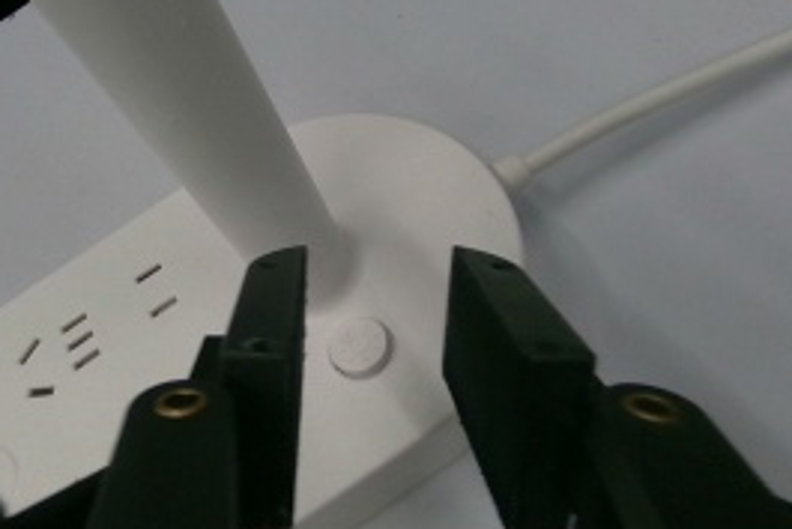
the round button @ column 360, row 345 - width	0.014 m
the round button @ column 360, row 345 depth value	0.145 m
